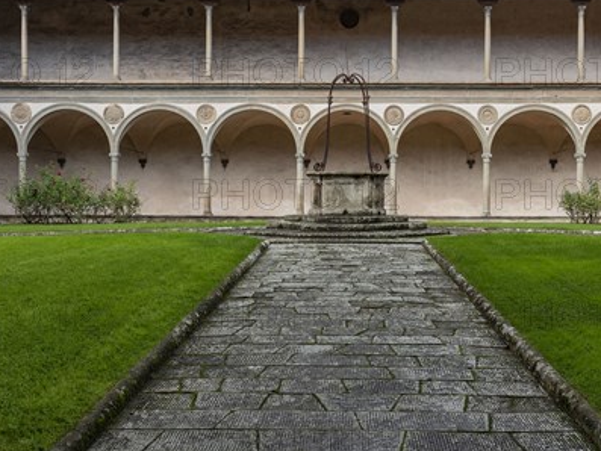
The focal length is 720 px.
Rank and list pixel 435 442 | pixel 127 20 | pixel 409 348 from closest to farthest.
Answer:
pixel 435 442
pixel 409 348
pixel 127 20

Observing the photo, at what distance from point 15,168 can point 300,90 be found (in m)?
12.5

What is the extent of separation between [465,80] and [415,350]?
2349 centimetres

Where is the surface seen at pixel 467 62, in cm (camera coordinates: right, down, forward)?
(666, -651, 2869)

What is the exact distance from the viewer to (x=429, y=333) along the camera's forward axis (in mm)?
7139

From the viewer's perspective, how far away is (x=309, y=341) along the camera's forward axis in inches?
273

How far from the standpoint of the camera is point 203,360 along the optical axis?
21.0 ft

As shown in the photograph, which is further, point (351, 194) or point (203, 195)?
point (203, 195)

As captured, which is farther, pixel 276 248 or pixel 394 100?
pixel 394 100

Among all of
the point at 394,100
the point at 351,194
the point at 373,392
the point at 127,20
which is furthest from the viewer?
the point at 127,20

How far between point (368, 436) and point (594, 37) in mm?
27374

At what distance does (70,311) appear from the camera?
280 inches

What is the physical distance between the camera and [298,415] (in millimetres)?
5099

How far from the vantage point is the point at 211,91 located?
25.6 metres

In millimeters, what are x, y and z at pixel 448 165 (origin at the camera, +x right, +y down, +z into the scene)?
(5982, -2411, 28890)

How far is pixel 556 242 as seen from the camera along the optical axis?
40.5 ft

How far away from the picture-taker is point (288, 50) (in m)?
29.0

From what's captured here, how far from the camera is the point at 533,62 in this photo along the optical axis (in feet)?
93.1

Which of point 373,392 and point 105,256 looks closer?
point 373,392

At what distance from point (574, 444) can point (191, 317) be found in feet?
13.4

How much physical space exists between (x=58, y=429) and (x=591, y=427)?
3.40 metres

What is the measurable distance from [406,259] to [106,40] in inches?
858

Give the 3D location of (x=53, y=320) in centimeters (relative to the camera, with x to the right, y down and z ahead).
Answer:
(-227, 87, 679)
